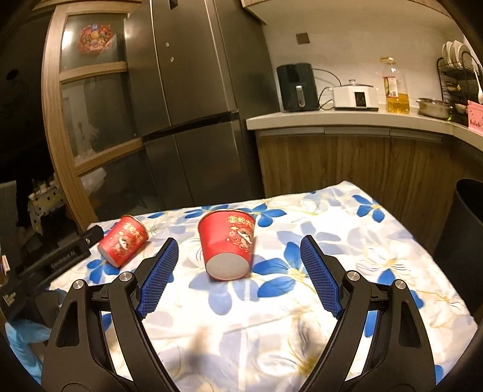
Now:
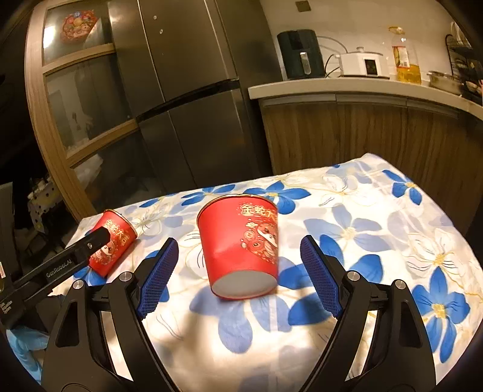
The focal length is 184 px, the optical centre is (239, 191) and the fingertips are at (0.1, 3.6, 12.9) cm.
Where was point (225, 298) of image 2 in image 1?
[216, 278]
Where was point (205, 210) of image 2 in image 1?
[204, 218]
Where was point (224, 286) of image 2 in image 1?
[216, 270]
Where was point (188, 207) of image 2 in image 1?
[189, 220]
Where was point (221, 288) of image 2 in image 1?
[213, 271]
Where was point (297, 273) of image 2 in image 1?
[267, 265]
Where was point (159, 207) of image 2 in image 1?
[166, 218]
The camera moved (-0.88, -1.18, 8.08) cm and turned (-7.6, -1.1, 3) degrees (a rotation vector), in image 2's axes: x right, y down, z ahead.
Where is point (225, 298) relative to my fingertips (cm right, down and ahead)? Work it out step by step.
In image 1: (216, 278)
Lens distortion: noticeable, but triangulation still works here
With the camera's turn undone = (216, 278) rotated by (7.6, 1.1, -3) degrees = (224, 251)
Parallax in y = 251 - 298 = -47 px
Pixels from centre = 251 - 191 = 60 px
Depth = (focal length * move down - pixels from centre * move ahead) / parallax = (184 * (-1.18) - 60 * 8.08) / (-47) = (-217.12 - 484.8) / (-47) = -701.92 / (-47) = 14.9 cm
Right of the camera ~ -1.2 cm
Down from the camera ~ 9.8 cm
From the fingertips = (right, down, depth) - fingertips = (-1.2, 9.8, 14.9) - (0.1, 3.6, 12.9) = (-1.3, 6.2, 2.0) cm
If I closed now, would that point be between the fingertips? no
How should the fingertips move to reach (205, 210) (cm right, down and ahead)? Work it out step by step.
In image 1: (204, 218)
Lens distortion: small
With the camera's turn undone = (204, 218) rotated by (7.6, 1.1, -3) degrees = (209, 195)
Parallax in y = 195 - 210 = -15 px
Pixels from centre = 195 - 191 = 4 px
Depth = (focal length * move down - pixels from centre * move ahead) / parallax = (184 * (-1.18) - 4 * 8.08) / (-15) = (-217.12 - 32.32) / (-15) = -249.44 / (-15) = 16.6 cm
Right of the camera = (x - centre x) * depth / focal length = (205 - 239) * 16.6 / 184 = -3.1 cm
Down from the camera = (y - centre y) * depth / focal length = (210 - 191) * 16.6 / 184 = 1.7 cm
From the fingertips = (right, down, depth) - fingertips = (-3.1, 1.7, 16.6) - (0.1, 3.6, 12.9) = (-3.2, -1.9, 3.7) cm
If I closed now, would that point be between the fingertips? no
